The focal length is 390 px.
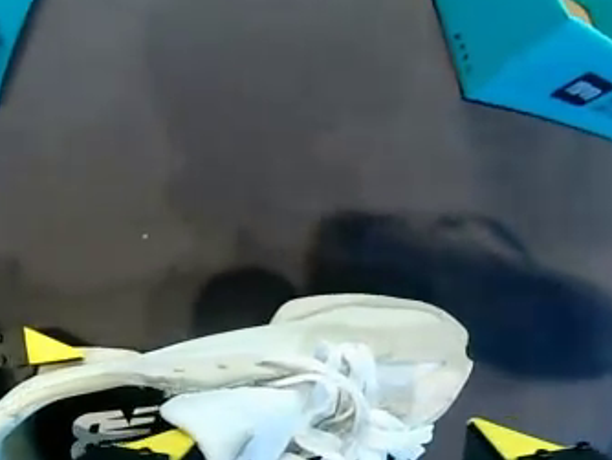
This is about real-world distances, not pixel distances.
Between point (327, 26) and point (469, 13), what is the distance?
0.135m

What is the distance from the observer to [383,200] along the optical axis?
0.282m

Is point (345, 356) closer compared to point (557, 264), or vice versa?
point (345, 356)

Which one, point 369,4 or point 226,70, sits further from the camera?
point 369,4

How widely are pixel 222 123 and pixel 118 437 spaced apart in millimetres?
213

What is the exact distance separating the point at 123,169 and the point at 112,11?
157 millimetres

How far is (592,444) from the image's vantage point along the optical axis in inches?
11.23

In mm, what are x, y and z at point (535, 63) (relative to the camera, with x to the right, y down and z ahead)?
(181, -145, 255)

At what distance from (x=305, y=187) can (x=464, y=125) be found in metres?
0.164

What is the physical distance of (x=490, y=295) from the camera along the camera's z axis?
0.944ft

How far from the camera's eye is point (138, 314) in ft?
0.740

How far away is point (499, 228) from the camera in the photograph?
0.305 metres

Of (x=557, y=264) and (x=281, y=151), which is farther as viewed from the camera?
(x=557, y=264)

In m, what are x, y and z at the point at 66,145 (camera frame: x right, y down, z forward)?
(-0.173, -0.066, 0.236)

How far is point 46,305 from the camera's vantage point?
211 millimetres

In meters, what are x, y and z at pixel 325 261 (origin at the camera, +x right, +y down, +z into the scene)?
(0.013, 0.021, 0.261)

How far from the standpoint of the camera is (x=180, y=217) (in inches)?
9.66

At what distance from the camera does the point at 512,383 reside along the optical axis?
0.276m

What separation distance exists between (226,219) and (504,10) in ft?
0.916

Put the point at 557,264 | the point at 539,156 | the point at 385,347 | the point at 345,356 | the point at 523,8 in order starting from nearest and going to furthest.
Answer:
1. the point at 345,356
2. the point at 385,347
3. the point at 523,8
4. the point at 557,264
5. the point at 539,156

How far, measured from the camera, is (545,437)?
27.3 centimetres

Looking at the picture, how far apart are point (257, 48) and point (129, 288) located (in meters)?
0.204

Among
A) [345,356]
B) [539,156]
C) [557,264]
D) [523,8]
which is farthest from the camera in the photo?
[539,156]
